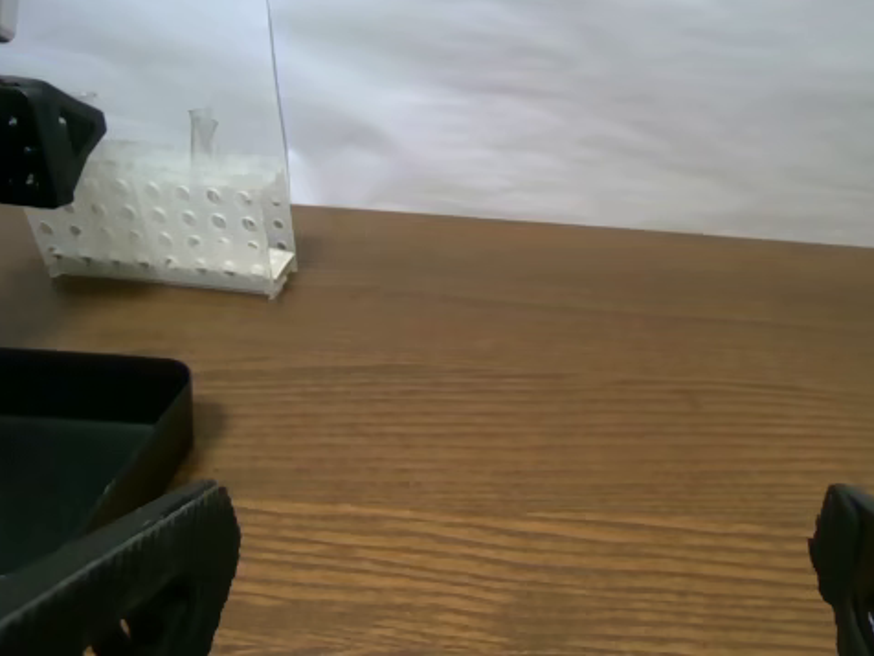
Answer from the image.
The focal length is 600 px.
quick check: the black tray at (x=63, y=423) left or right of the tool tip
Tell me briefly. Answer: Left!
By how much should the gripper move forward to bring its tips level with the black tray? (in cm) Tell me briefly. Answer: Roughly 19.2cm.
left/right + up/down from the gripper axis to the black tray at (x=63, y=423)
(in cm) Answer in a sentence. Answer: The gripper should go 26.3cm left and 13.1cm down.
